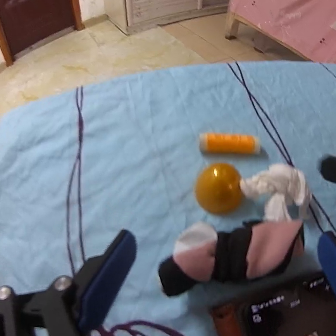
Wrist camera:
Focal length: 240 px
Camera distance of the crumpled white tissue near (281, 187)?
Its depth is about 16.4 centimeters.
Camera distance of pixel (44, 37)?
Its depth is about 198.6 centimeters.
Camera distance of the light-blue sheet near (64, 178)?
Its depth is about 21.9 centimeters.
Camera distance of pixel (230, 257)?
Its depth is about 13.4 centimeters.
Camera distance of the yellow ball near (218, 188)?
Its depth is about 17.6 centimeters.
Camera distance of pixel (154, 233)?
Its depth is about 18.4 centimeters.
